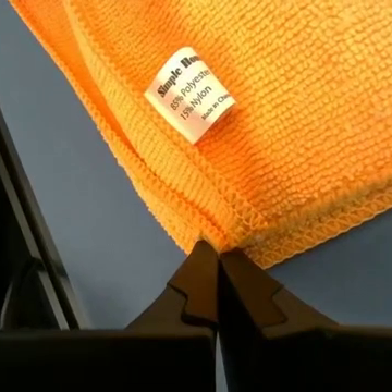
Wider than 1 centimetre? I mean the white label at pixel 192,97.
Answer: yes
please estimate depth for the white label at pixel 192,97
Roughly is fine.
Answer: ~11 centimetres
